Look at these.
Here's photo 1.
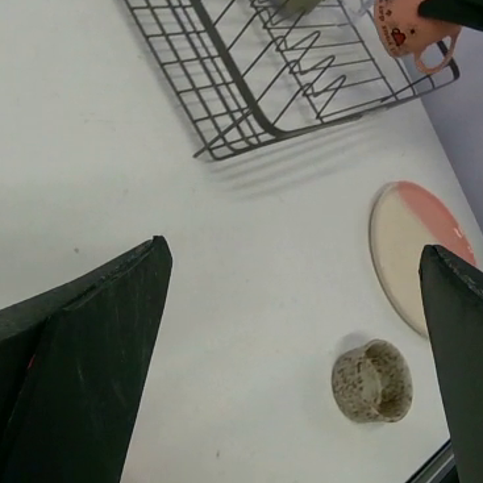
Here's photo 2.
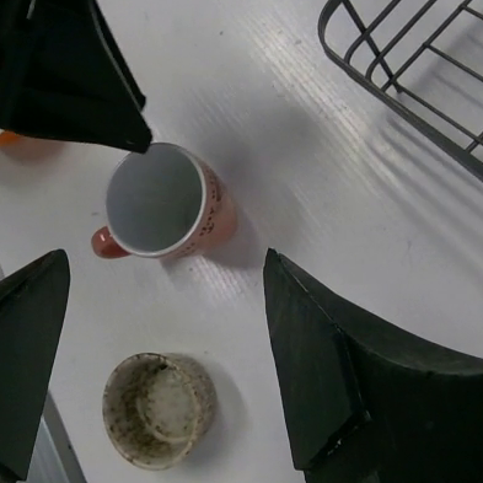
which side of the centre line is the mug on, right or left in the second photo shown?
left
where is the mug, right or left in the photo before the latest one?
right
